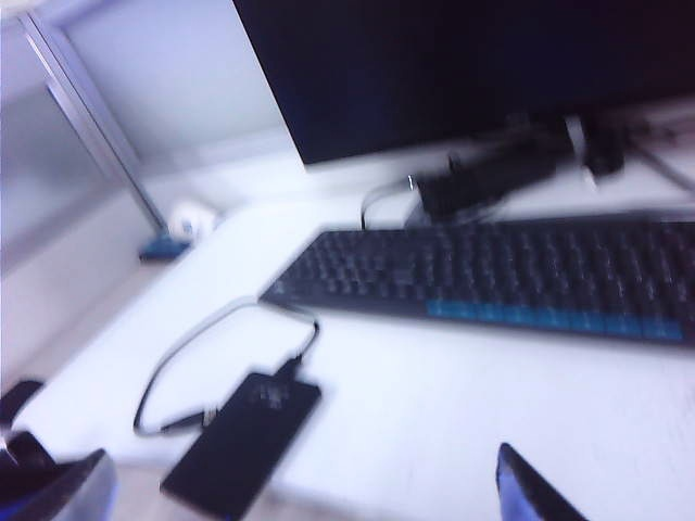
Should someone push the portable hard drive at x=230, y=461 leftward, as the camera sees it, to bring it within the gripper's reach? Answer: no
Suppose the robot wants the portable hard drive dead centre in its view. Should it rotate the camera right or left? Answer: left
